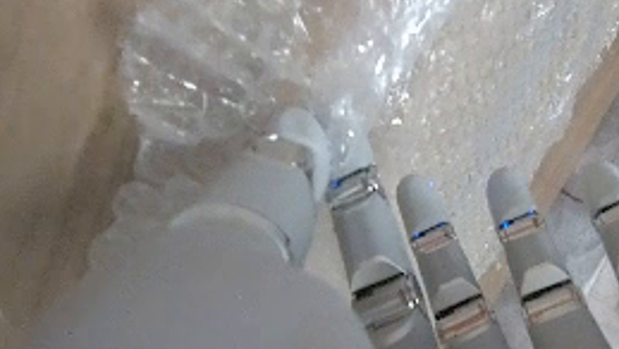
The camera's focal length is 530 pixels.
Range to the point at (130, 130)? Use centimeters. 14.8 centimeters
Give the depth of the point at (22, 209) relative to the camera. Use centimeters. 14.2 centimeters
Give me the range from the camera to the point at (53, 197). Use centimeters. 14.6 centimeters
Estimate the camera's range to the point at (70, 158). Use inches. 5.7 inches
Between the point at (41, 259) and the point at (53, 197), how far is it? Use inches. 0.6 inches
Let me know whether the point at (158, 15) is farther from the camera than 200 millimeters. no
